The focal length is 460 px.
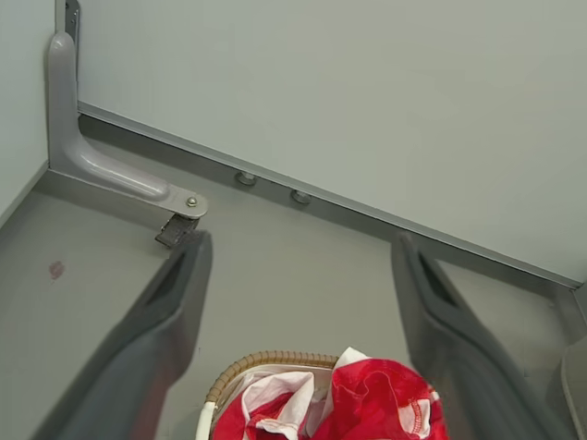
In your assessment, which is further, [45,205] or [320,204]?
[320,204]

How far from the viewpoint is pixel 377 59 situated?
57.5 cm

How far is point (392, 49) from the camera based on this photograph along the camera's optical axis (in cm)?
56.5

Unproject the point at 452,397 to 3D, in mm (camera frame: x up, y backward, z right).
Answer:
(-30, -76, 27)

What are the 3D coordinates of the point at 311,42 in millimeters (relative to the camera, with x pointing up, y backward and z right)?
(222, -566, 24)

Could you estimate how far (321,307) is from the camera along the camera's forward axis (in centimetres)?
67.4

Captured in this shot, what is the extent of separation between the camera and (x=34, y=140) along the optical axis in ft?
1.639

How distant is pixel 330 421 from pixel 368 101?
40.7 centimetres

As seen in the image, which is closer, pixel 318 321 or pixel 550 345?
pixel 318 321

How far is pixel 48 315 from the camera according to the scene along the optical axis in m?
0.520

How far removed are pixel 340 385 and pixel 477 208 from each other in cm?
44.3

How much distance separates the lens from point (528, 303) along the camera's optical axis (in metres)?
0.861

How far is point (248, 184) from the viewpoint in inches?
31.18

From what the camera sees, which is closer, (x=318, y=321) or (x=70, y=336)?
(x=70, y=336)

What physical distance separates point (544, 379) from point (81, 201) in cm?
78.3

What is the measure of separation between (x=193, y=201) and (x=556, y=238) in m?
0.602

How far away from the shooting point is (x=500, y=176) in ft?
2.251

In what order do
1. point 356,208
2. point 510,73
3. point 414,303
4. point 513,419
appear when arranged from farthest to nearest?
point 356,208 → point 510,73 → point 414,303 → point 513,419

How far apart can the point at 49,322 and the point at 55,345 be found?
30 mm

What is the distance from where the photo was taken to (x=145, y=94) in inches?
24.98

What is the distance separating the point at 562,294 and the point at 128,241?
81.1 centimetres

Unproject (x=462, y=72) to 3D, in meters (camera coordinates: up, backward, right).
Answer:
(0.189, -0.579, 0.217)

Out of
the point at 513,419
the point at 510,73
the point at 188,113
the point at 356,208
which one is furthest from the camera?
the point at 356,208
